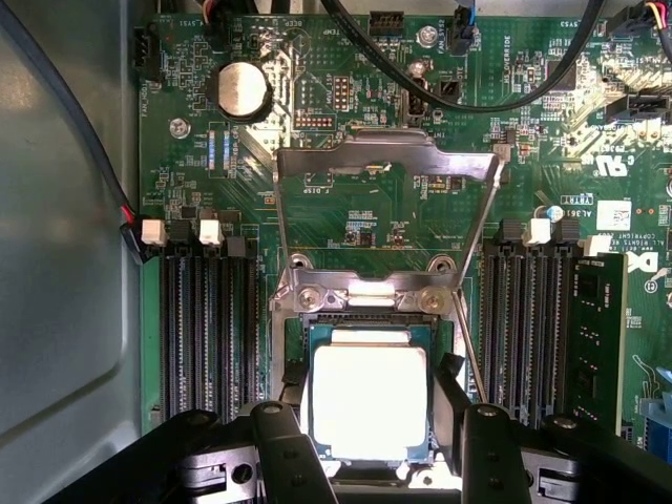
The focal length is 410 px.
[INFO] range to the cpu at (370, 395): 5.7 in
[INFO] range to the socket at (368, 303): 6.1 in
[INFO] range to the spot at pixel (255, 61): 6.2 in
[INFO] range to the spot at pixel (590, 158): 6.2 in
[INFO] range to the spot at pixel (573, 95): 6.2 in
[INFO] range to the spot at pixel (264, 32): 6.2 in
